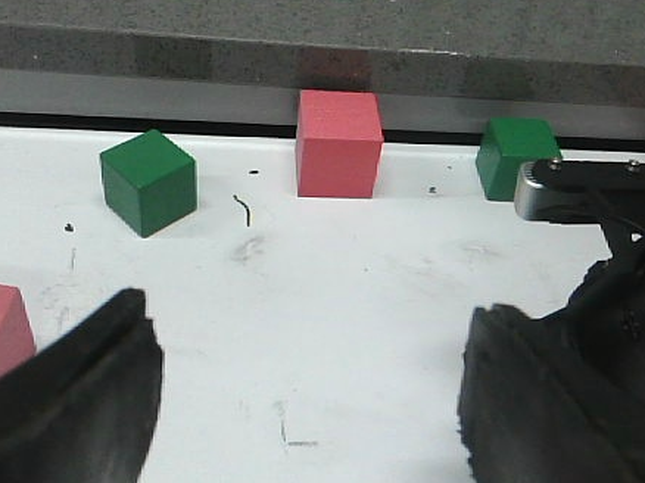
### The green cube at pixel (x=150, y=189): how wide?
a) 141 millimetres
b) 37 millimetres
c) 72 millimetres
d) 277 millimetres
c

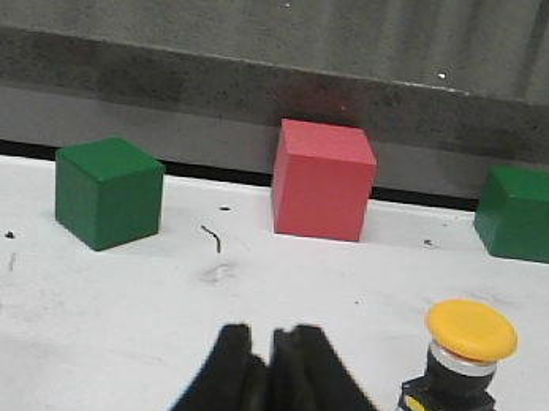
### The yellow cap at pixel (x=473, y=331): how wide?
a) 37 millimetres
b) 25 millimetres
a

